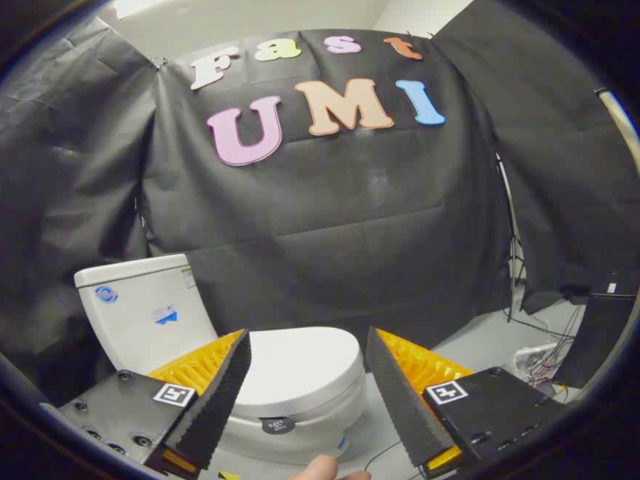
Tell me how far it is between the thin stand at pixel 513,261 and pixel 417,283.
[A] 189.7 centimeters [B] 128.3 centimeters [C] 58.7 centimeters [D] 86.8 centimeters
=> C
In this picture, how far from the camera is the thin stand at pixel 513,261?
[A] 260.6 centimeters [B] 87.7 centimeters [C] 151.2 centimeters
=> B
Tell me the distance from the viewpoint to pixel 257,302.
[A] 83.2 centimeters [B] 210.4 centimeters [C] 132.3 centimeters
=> A
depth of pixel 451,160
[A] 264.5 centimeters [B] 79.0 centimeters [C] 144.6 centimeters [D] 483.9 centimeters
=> B
